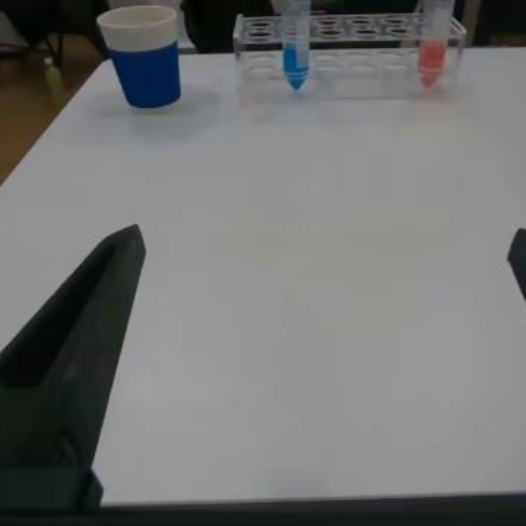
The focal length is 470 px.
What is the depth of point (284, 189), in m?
0.39
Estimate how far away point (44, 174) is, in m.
0.41
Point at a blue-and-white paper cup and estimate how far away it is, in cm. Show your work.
Pixel: (138, 28)
Edge pixels: (111, 58), (177, 56)
Size in the image = √((177 - 111)² + (58 - 56)²) = 66 px
Actual size ≈ 6.4 cm
Distance = focal length · actual size / size in the image = 470 · 6.4 / 66 = 45.6 cm
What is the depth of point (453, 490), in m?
0.21
